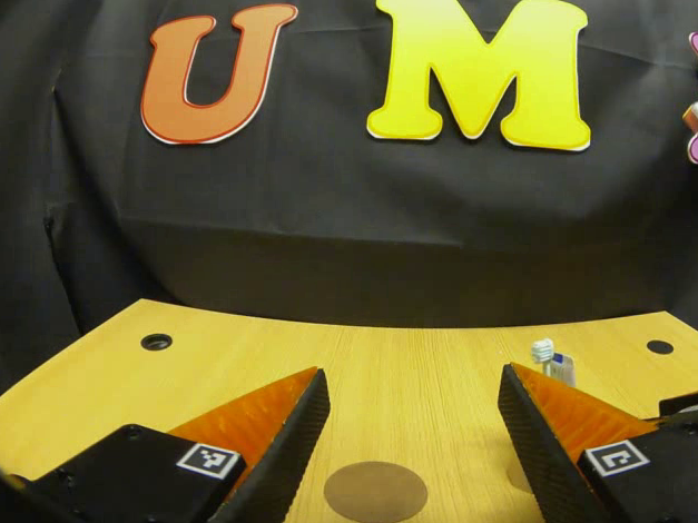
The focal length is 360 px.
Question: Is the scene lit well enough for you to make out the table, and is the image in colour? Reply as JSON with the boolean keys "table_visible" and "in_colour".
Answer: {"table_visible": true, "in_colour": true}

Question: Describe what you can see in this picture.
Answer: My two black-and-orange gripper fingers reach over a light wooden table with a toothbrush near the right finger, in front of black cloth decorated with colourful letters.

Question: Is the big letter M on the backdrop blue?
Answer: No, it's yellow.

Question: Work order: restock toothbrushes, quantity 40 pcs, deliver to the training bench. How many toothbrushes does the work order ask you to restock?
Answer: 40 pcs

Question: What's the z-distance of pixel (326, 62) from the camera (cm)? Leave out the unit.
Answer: 45.4

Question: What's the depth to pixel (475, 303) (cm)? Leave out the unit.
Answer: 49.8

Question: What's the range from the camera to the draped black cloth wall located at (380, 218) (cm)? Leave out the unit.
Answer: 48.0

